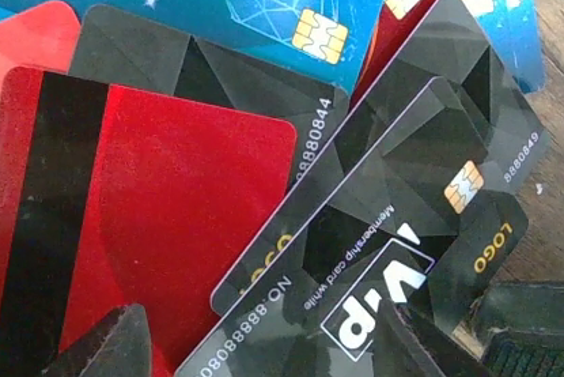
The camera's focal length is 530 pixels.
Q1. Tapping the blue card seen at (500, 4) on its right edge sends it which way, toward the centre or away from the centre of the image?
A1. Toward the centre

Q2. Suppose you stand behind the camera facing the same way. Which shoulder, right or left, is the blue card seen at (500, 4) closer to?
A2. Right

